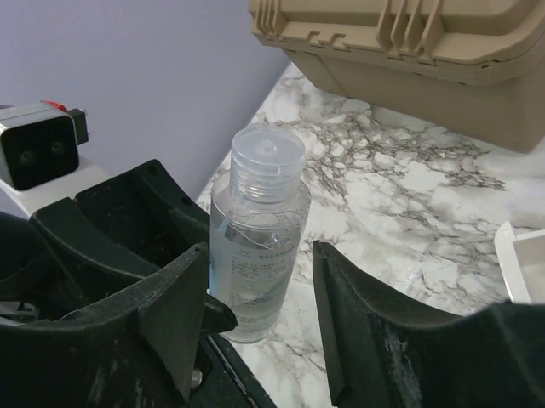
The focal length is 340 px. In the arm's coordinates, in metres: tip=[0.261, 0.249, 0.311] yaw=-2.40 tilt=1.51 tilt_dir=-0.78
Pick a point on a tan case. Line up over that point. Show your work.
Tan case: pixel (456, 64)
Where the gripper would land: (262, 250)
Gap right in the image: about 0.114 m
Gap up in the image: about 0.183 m
Image right, in the arm's axes = (cos(yaw), sin(yaw)) = (cos(-2.40), sin(-2.40)) = (-0.737, -0.675)
Image up, in the arm's axes = (-sin(yaw), cos(yaw)) = (0.675, -0.737)
Move = gap right * image right + gap up * image up = 0.114 * (-0.737, -0.675) + 0.183 * (0.675, -0.737) = (0.040, -0.212) m
Target = tip + move = (0.261, 0.249) + (0.040, -0.212) = (0.301, 0.037) m
Length of the move = sqrt(0.040^2 + (-0.212)^2) = 0.216 m
Already lined up (within 0.02 m)? 0.216 >= 0.02, so no
